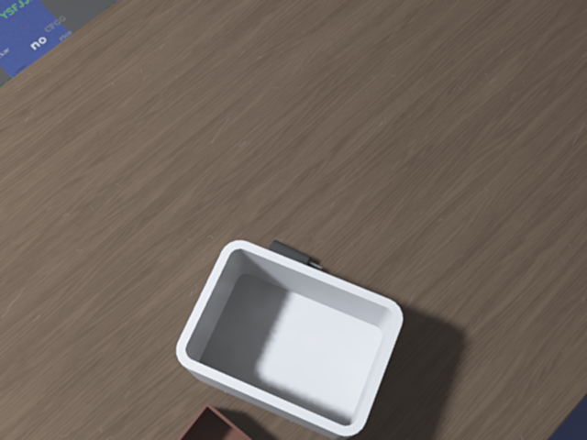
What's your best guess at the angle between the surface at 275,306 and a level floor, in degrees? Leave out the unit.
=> 0
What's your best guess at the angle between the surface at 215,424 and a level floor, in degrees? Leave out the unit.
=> 0
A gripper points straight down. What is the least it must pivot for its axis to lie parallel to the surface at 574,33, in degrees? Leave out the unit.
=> 90
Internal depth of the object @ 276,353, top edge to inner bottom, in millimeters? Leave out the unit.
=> 88
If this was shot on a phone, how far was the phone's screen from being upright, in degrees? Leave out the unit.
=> 70
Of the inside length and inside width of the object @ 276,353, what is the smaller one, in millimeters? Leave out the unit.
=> 113
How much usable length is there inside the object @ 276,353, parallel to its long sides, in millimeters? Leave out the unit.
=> 165
